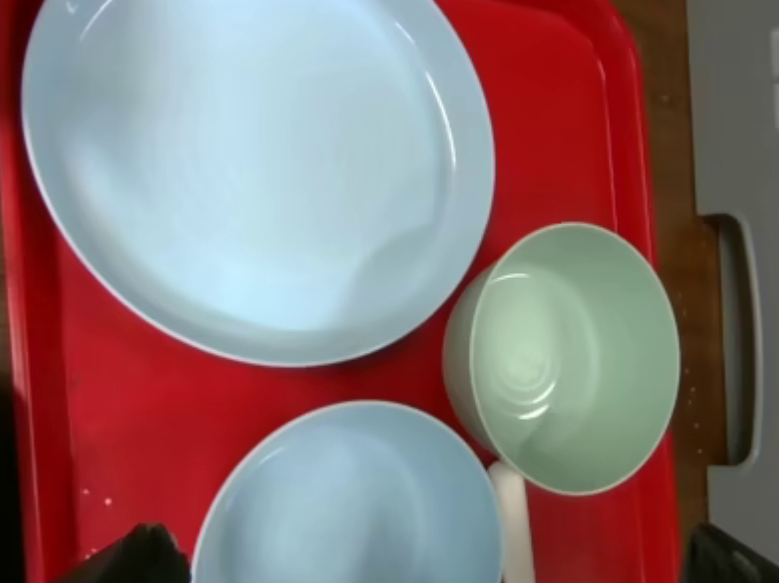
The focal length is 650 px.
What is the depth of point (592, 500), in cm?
34.0
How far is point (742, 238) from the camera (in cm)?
37.0
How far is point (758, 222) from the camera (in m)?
0.35
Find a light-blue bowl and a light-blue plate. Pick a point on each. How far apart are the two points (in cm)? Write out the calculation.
Light-blue bowl: at (350, 550), depth: about 27.4 cm
Light-blue plate: at (256, 150), depth: about 26.3 cm
Gap across the image: about 17.0 cm
Depth gap = 27.4 - 26.3 = 1.1 cm
Straight-line distance = sqrt(gap across the image^2 + depth gap^2) = sqrt(17.0^2 + 1.1^2) = 17.0 cm
